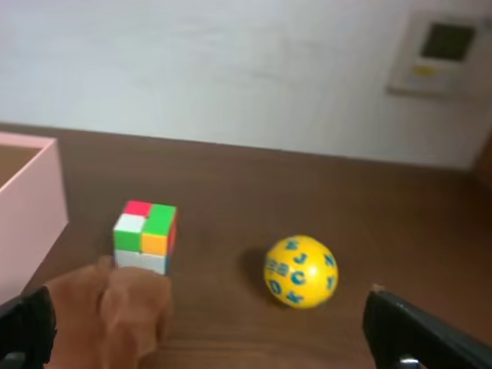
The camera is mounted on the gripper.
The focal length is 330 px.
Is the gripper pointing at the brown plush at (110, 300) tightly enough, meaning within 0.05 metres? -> No.
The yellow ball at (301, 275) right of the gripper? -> Yes.
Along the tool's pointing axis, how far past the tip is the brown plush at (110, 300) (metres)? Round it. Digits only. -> 0.09
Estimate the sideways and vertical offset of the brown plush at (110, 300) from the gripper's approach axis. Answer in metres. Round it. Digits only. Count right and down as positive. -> [-0.07, 0.08]
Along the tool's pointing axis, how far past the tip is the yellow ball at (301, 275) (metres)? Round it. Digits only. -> 0.15
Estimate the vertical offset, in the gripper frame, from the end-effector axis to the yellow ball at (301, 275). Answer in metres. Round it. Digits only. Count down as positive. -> 0.11
